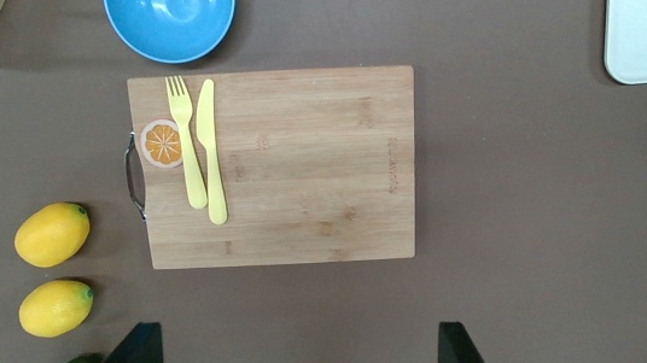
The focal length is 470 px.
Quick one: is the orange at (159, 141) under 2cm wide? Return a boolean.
False
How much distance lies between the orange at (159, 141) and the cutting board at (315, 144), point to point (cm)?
Roughly 18.1cm
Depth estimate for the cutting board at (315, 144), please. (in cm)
Roughly 55.2cm
